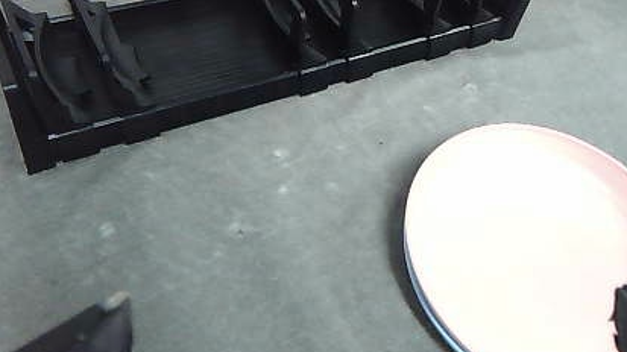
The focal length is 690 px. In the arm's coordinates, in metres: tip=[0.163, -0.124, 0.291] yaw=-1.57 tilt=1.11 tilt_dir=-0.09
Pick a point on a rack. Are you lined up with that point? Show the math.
Rack: at (243, 32)
Where the gripper would land, going straight down: below the picture
Gap right in the picture ≈ -0.063 m
Gap up in the picture ≈ 0.370 m
Picture right, in the arm's axes = (cos(yaw), sin(yaw)) = (cos(-1.57), sin(-1.57)) = (0.001, -1.000)
Picture up, in the arm's axes = (-sin(yaw), cos(yaw)) = (1.000, 0.001)
Move = gap right × picture right + gap up × picture up = -0.063 × (0.001, -1.000) + 0.370 × (1.000, 0.001) = (0.370, 0.063) m
Goal = tip + move = (0.163, -0.124) + (0.370, 0.063) = (0.533, -0.061) m
Length of the move = √(0.370² + 0.063²) = 0.375 m
Lined up (within 0.02 m)? 0.375 ≥ 0.02, so no
